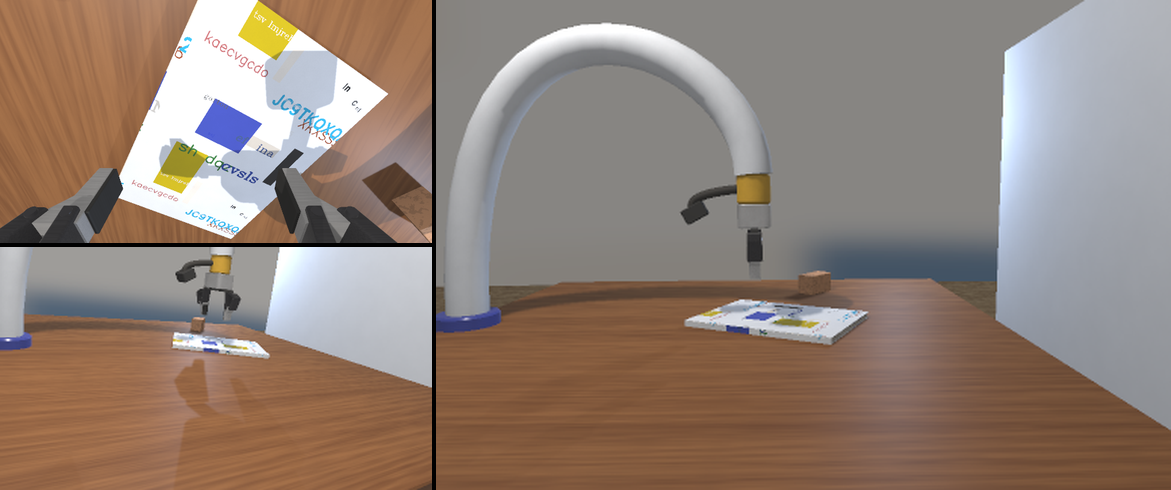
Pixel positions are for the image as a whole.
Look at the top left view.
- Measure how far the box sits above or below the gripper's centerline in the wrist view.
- 10.1 centimeters down.
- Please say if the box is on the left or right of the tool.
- Right.
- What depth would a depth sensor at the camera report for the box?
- Around 20.8 centimeters.
